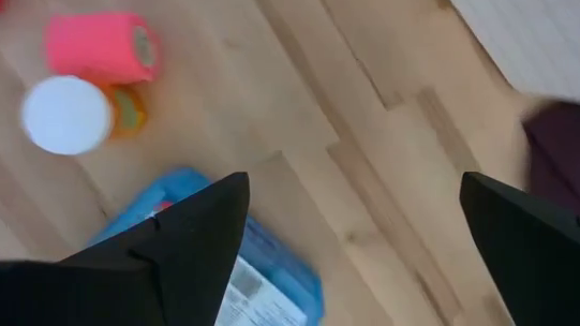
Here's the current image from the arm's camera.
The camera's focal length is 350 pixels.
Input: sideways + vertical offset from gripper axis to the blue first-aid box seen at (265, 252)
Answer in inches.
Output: 2.3 to the left, then 4.2 down
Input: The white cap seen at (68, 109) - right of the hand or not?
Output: Nope
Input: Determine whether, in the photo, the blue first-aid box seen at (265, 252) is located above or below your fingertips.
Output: Below
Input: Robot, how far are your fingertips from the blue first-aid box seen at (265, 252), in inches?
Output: 6.3
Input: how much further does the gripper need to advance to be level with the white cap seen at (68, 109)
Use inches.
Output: 3.7
